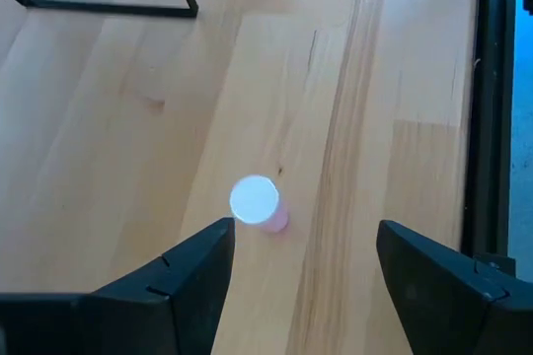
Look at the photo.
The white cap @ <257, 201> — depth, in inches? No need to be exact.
~7 in
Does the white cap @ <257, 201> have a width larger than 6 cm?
no
